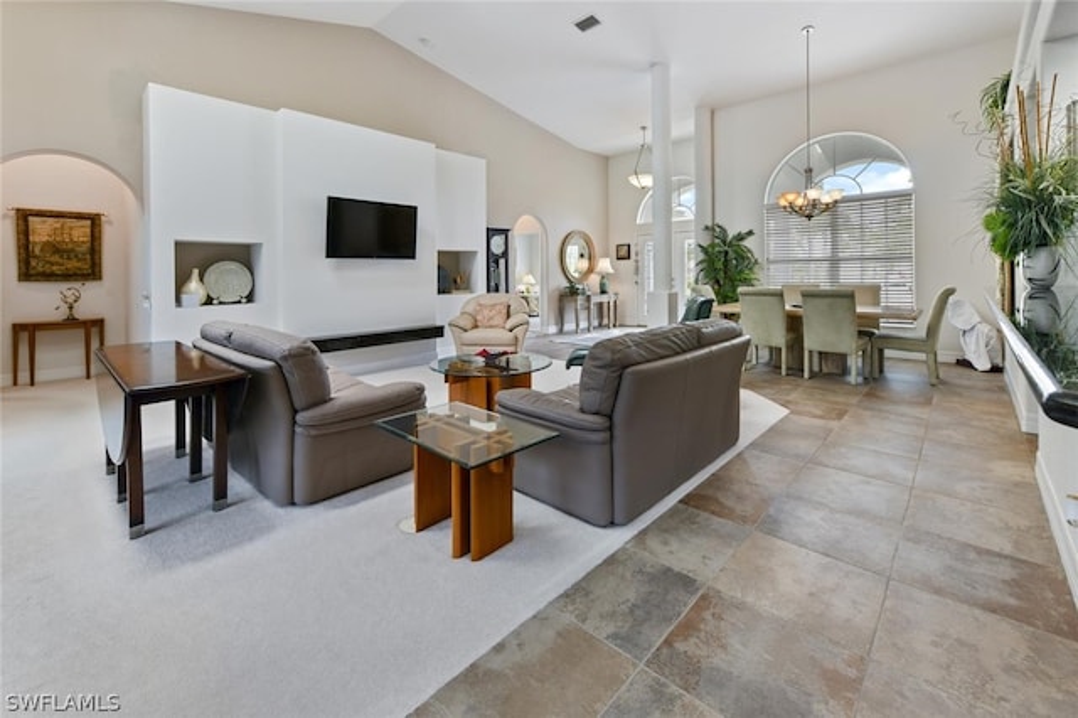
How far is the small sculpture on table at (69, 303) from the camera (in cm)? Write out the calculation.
Edges: (72, 285), (66, 320)
Physical size ~ 38.9 cm
Apparent size = sqrt((72 - 66)**2 + (320 - 285)**2) = 36 px
Focal length ~ 510 px
Depth = focal length * physical size / apparent size = 510 * 38.9 / 36 = 551.1 cm
